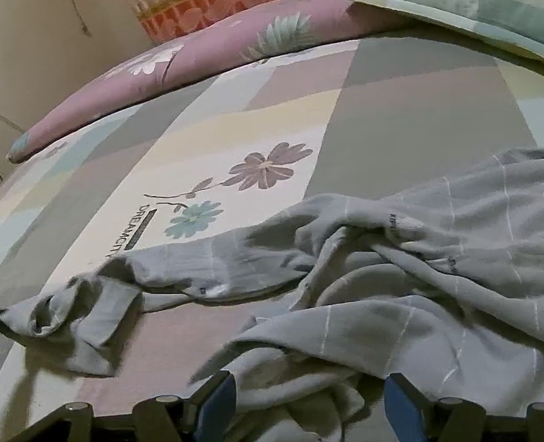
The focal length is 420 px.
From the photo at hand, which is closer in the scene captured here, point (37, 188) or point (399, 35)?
point (399, 35)

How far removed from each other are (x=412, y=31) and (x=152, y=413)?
87.0cm

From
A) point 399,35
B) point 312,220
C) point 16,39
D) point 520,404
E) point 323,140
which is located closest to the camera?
point 520,404

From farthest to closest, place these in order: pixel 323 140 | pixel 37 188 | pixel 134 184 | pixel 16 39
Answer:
pixel 16 39 → pixel 37 188 → pixel 134 184 → pixel 323 140

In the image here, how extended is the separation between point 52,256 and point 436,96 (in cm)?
57.5

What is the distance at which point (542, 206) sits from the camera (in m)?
0.276

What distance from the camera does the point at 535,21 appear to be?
43.7 centimetres

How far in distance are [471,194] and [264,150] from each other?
11.67 inches

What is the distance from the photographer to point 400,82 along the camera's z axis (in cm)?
57.1

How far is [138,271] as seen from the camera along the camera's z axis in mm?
372

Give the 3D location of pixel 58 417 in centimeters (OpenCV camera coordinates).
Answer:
(-4.9, 4.1, 7.7)

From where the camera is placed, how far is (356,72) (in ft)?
2.185

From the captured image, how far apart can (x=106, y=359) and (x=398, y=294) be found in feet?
0.813

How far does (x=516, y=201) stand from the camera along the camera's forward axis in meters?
0.291

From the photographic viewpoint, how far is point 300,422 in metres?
0.204

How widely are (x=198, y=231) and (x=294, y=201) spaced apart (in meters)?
0.109

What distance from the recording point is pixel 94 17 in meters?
2.442

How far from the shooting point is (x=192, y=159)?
2.017 ft

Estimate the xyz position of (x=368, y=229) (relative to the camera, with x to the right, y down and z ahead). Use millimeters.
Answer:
(65, 5, 279)

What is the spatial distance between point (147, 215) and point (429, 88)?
1.347 ft

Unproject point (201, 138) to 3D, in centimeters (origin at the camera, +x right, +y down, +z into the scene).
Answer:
(-11.6, -13.6, 66.8)

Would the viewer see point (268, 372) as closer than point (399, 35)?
Yes

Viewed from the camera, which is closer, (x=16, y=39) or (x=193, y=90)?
(x=193, y=90)
